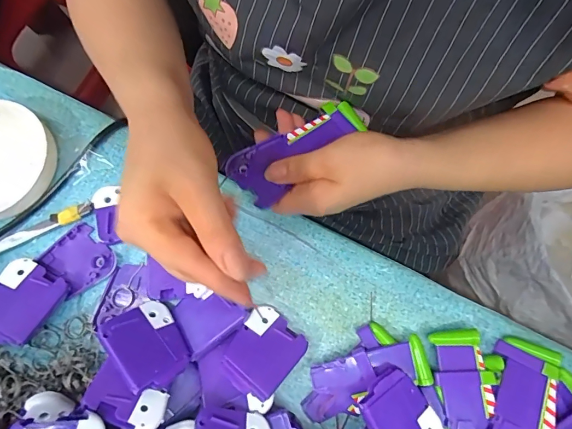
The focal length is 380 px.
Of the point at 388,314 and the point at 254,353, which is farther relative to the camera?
the point at 388,314

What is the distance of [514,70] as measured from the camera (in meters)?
0.252

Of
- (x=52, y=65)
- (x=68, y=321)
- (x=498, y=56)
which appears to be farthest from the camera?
(x=52, y=65)

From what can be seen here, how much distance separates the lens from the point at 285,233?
1.118 ft

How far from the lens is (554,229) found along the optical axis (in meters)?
0.673

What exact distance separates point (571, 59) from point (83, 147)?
0.378m

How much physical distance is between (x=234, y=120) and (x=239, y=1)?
18.1cm

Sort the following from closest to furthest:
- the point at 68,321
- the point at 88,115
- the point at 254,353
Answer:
the point at 254,353, the point at 68,321, the point at 88,115

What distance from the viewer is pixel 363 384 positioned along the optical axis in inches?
11.71

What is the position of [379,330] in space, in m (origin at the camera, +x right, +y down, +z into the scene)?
(0.076, 0.095, 0.313)

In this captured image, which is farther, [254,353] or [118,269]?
[118,269]

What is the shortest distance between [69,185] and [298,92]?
221 mm

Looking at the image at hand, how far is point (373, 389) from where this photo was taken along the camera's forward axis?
0.908 ft

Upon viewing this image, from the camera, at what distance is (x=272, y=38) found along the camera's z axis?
10.63 inches

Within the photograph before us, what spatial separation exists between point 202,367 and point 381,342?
0.143 meters

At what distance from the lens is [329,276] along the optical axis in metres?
0.332

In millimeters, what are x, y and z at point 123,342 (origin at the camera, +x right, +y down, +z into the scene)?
(-117, 92, 275)

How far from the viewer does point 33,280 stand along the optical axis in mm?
312

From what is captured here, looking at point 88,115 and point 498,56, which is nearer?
point 498,56

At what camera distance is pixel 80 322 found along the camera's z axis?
0.321 metres

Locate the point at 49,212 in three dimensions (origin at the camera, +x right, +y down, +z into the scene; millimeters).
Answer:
(-210, -2, 340)

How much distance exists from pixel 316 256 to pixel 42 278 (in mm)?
228

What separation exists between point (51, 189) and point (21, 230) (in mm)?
43
